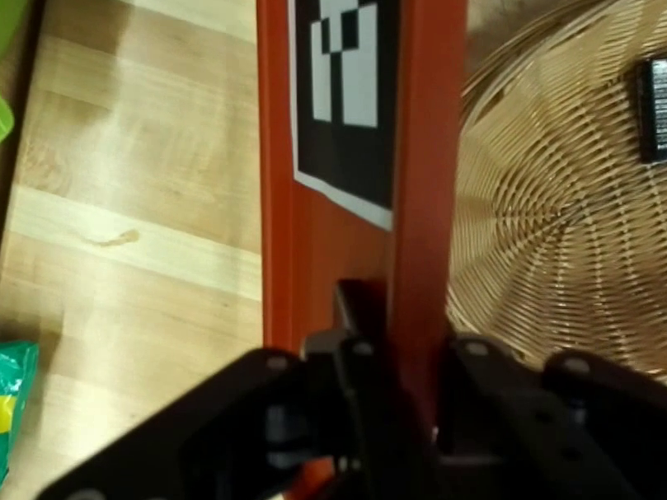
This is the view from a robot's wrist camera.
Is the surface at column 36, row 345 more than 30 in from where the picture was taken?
Nope.
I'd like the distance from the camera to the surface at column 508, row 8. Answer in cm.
31
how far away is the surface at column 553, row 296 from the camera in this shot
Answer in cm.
32
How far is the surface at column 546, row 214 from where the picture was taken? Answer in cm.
31
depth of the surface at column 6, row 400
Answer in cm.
31
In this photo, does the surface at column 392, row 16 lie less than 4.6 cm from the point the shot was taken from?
Nope.
